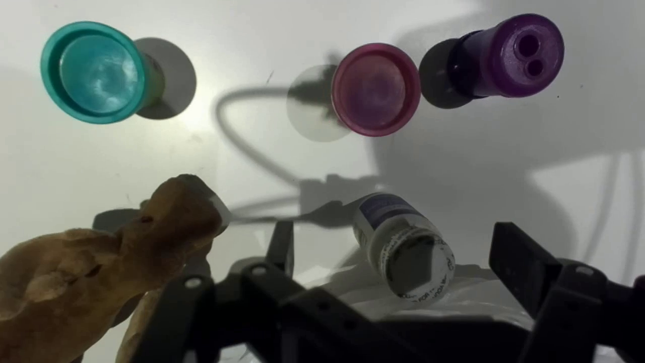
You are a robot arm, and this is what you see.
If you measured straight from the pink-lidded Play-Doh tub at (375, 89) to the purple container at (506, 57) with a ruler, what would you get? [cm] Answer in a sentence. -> The vector from the pink-lidded Play-Doh tub at (375, 89) to the purple container at (506, 57) has a length of 7.5 cm.
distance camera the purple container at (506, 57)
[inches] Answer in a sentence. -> The estimated depth of the purple container at (506, 57) from the camera is 8.2 in.
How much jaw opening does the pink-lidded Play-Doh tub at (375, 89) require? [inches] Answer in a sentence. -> The real-world width of the pink-lidded Play-Doh tub at (375, 89) is close to 2.0 in.
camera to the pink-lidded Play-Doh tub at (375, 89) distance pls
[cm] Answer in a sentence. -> The estimated depth of the pink-lidded Play-Doh tub at (375, 89) from the camera is 21.0 cm.
